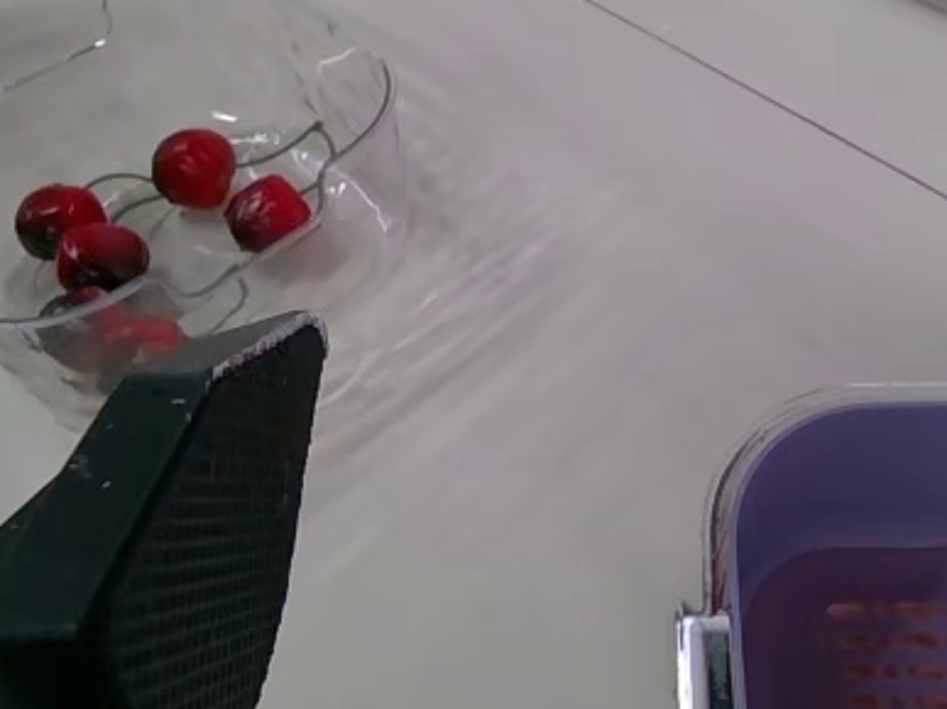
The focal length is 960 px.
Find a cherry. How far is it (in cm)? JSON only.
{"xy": [196, 160], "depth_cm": 36.6}
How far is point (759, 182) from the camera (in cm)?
37.4
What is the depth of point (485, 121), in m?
0.407
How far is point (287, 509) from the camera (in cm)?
8.7
